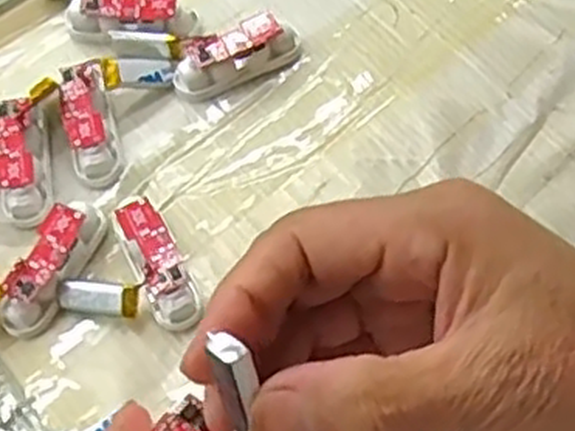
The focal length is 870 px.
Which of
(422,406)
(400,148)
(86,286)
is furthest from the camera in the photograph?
(400,148)

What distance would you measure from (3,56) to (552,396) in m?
0.318

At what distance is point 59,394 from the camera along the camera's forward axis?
34.3 cm

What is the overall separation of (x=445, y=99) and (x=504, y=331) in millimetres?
215

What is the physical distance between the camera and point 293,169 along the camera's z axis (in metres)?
0.391

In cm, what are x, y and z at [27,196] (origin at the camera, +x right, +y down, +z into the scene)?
(-11.2, -0.8, 37.2)

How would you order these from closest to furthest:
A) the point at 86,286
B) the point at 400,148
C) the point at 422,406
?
the point at 422,406 < the point at 86,286 < the point at 400,148

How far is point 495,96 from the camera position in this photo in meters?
0.409

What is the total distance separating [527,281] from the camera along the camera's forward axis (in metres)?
0.211

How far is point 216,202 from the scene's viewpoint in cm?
38.4

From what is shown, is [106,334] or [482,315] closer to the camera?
[482,315]

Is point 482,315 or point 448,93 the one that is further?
point 448,93

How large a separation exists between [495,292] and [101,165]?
219mm

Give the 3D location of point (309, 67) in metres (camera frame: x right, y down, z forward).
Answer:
(0.010, -0.070, 0.417)

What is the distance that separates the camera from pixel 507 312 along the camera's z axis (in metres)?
0.210

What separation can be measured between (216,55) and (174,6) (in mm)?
35

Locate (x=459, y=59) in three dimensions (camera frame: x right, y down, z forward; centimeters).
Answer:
(8.2, -7.4, 41.8)

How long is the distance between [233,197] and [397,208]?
6.80 inches

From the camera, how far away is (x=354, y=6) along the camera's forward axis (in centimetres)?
43.3

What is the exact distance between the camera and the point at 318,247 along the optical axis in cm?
21.9

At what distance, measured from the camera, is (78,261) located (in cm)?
36.7

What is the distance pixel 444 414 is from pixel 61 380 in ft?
0.637

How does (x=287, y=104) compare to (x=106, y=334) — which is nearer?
(x=106, y=334)
